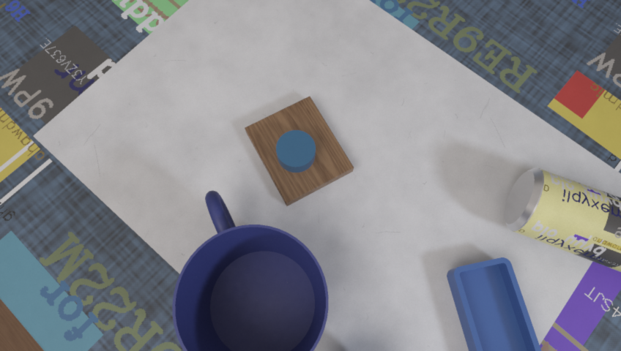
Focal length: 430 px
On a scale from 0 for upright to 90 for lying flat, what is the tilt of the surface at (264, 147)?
Around 90°
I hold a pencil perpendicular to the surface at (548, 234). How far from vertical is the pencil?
Around 68°
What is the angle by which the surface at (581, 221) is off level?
Around 25°
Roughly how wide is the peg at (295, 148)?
Around 1.3 in
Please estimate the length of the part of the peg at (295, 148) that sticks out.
Around 0.6 in
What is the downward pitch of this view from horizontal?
Around 72°
